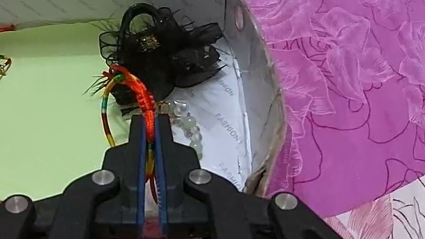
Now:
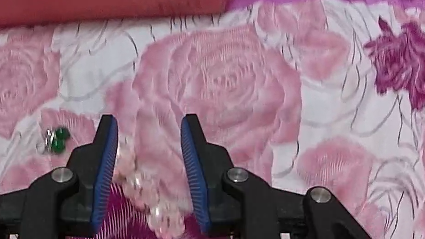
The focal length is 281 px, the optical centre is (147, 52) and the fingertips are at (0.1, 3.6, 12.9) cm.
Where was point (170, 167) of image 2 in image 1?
out of view
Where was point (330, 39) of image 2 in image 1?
out of view
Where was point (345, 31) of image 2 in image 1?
[411, 237]
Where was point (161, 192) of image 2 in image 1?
out of view
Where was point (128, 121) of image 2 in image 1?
out of view
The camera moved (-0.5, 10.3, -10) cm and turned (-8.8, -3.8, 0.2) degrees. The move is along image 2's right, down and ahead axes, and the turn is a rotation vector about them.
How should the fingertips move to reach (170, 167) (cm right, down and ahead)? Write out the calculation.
Match in image 1: out of view, so can't triangulate
Depth ≈ 14.9 cm
Right of the camera ≈ 1.3 cm
Down from the camera ≈ 6.5 cm
Offset = (right, down, depth) − fingertips = (1.3, 6.5, 14.9) − (0.1, 3.6, 12.9) = (1.2, 2.9, 2.0) cm
Between the fingers? no
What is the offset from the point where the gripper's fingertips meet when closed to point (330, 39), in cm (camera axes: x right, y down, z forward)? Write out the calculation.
Match in image 1: out of view, so can't triangulate
Depth ≈ 17.5 cm
Right of the camera ≈ 13.5 cm
Down from the camera ≈ -1.0 cm
Offset = (right, down, depth) − fingertips = (13.5, -1.0, 17.5) − (0.1, 3.6, 12.9) = (13.4, -4.6, 4.6) cm
Between the fingers? no
